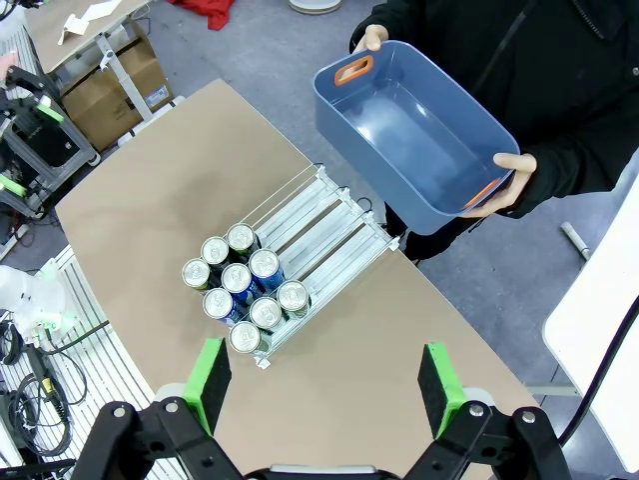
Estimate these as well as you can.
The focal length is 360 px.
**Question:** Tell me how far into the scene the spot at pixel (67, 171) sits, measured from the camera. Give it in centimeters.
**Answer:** 166.0

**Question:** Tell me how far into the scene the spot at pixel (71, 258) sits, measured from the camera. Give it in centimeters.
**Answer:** 89.4

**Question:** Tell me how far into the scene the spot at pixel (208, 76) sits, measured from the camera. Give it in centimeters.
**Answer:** 201.9

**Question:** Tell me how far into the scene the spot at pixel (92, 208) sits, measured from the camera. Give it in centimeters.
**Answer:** 79.7

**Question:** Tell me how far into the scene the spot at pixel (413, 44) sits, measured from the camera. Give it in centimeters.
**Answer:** 59.7

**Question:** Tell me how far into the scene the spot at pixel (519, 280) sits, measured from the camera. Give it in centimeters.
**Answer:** 168.4

